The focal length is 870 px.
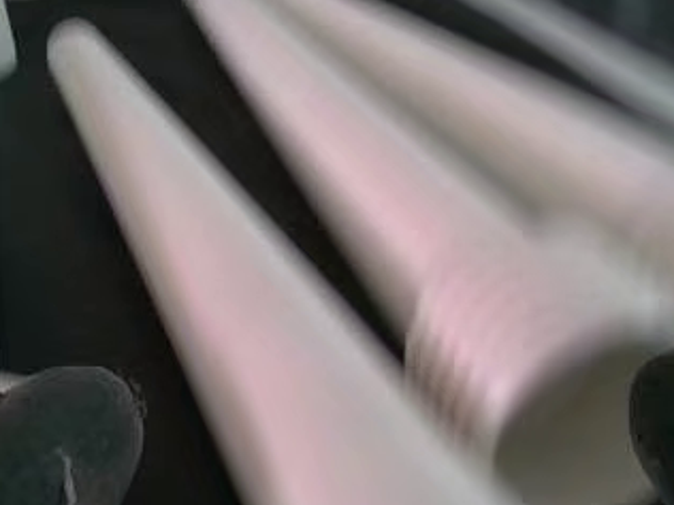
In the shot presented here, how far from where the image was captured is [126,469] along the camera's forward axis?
0.299 ft

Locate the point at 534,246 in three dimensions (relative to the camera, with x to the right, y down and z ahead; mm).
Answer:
(38, -1, 170)

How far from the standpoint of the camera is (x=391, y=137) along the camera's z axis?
242mm

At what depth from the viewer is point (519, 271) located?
164 millimetres

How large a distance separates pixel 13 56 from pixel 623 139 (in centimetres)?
32.4

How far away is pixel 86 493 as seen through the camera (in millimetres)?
78

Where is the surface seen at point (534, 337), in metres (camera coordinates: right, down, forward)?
(0.034, 0.015, 0.149)

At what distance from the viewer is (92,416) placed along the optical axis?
0.279ft

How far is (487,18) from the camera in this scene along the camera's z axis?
42.9 centimetres

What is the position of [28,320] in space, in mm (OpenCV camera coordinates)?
(-87, 19, 242)

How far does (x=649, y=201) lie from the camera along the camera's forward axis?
183 millimetres

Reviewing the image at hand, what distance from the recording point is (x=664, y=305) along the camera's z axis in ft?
0.496

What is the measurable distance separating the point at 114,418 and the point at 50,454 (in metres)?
0.014

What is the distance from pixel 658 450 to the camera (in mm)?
94
